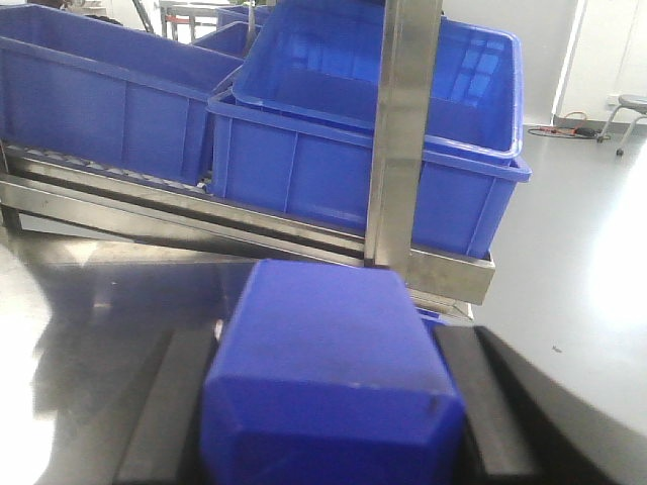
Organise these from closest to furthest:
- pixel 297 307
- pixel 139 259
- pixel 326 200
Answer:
pixel 297 307 < pixel 139 259 < pixel 326 200

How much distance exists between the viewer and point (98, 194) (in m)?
0.779

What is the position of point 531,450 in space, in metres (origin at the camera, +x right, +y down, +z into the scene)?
(0.031, 0.034, 0.076)

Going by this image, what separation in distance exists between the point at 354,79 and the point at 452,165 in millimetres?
384

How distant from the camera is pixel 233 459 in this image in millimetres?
75

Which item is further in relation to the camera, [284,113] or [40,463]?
[284,113]

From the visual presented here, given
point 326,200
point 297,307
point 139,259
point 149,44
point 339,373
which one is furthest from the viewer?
point 149,44

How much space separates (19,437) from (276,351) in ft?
1.460

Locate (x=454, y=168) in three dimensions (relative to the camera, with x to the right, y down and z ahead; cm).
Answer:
(18.5, -8.3, 70.3)

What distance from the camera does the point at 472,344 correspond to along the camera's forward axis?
0.329ft

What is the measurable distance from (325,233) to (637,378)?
1.388 meters

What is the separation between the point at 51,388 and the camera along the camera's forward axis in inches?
18.56

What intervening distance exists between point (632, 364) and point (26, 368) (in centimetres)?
177.9

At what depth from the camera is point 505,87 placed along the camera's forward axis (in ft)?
2.781

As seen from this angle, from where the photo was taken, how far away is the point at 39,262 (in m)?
0.679

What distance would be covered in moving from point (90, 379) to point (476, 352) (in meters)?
0.481

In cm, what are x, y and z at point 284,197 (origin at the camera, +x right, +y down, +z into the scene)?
(-6.0, -4.5, 77.0)

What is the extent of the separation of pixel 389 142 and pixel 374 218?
10.9 cm

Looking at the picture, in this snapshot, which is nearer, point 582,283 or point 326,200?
point 326,200

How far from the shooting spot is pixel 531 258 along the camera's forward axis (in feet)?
7.534

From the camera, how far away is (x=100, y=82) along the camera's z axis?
2.548 ft

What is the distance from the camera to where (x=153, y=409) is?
3.21 inches

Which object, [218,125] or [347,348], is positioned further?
[218,125]
